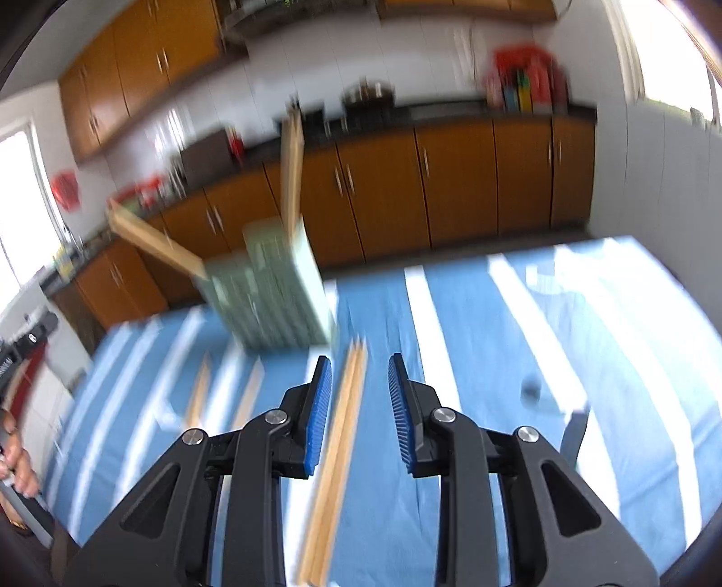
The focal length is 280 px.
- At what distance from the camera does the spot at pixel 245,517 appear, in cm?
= 4.1
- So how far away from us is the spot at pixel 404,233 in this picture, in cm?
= 147.1
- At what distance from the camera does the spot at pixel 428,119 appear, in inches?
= 43.0
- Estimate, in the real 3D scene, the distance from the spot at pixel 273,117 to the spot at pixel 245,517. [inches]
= 78.6
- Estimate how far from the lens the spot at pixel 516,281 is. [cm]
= 35.4
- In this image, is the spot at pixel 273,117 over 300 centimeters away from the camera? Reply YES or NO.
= NO.
